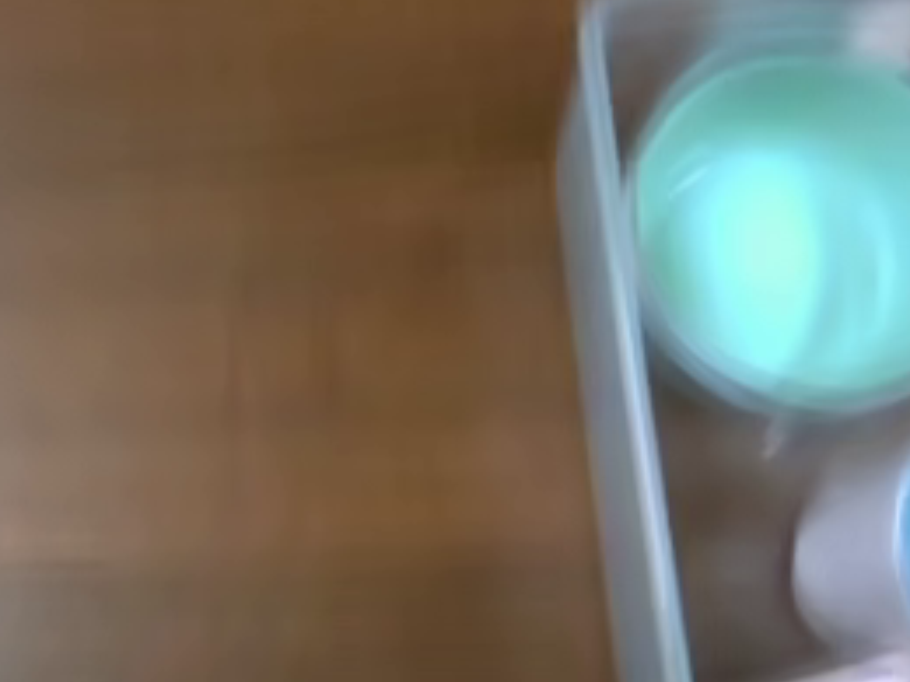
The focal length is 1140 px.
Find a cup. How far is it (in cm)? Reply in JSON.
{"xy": [810, 180], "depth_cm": 41.0}
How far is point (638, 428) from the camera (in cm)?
31.6
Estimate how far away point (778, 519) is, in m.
0.41
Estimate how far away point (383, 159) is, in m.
0.43
